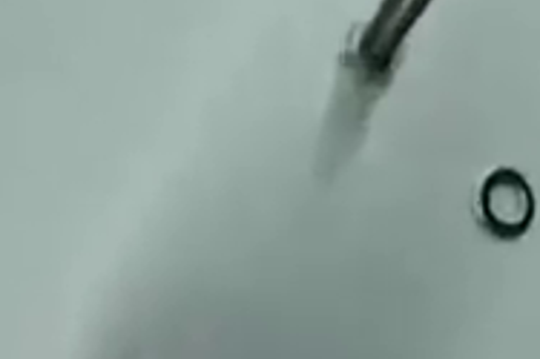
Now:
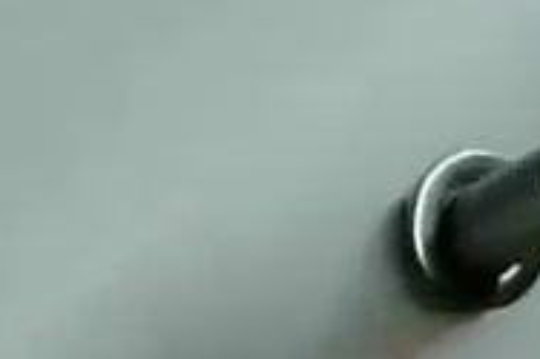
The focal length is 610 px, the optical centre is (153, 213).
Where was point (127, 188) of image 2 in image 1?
out of view
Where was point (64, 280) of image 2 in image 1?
out of view
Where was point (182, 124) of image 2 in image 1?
out of view
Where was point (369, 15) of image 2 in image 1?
[19, 267]
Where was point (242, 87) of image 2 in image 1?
out of view
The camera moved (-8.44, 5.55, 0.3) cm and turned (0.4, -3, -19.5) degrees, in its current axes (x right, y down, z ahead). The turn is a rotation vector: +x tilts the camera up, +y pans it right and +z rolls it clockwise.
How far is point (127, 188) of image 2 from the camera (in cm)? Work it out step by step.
Same point in image 1: out of view, so can't triangulate
Depth by eye: about 13.8 cm
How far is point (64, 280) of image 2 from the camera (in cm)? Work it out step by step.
Same point in image 1: out of view, so can't triangulate
Depth by eye: about 13.4 cm
